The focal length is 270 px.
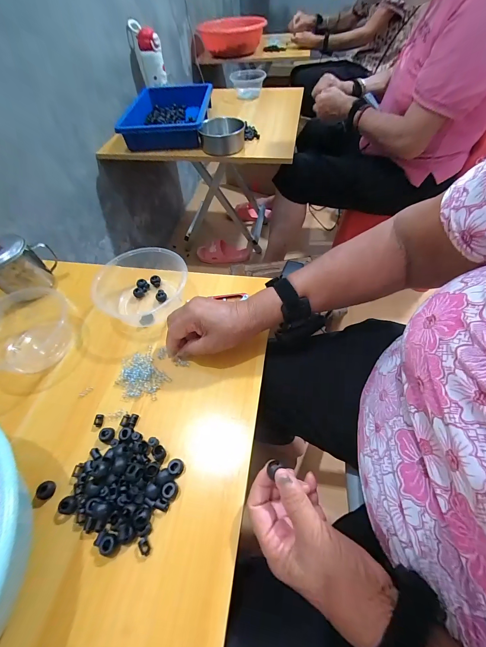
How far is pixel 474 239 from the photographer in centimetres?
21.3

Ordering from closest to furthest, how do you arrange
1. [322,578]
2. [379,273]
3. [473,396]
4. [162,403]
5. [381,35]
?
[473,396] < [322,578] < [379,273] < [162,403] < [381,35]

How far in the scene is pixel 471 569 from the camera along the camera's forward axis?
0.174 metres

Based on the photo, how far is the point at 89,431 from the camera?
0.341 m

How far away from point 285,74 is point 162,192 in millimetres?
1146

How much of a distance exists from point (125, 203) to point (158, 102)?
0.351 metres

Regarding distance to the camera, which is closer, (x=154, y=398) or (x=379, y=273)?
(x=379, y=273)

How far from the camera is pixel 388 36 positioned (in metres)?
1.309

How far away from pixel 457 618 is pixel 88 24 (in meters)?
1.346

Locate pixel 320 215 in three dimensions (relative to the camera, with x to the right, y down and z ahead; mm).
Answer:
(386, -539, 1342)

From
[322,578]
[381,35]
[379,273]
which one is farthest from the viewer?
[381,35]

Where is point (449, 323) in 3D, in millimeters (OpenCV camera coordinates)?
(147, 0, 193)

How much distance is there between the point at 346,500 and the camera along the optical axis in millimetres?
370

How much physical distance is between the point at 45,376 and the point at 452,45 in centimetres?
98.1

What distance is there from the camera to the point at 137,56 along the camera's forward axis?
899 mm

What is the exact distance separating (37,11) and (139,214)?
540 mm

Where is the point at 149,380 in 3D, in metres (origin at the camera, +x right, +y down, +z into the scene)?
(-0.128, 0.078, 0.371)

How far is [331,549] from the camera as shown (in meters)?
0.206

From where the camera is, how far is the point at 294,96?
3.472ft

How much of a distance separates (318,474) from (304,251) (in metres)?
0.982

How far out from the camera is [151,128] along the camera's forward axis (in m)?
0.723

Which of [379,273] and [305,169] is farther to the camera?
[305,169]

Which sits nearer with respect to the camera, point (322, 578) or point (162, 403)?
point (322, 578)
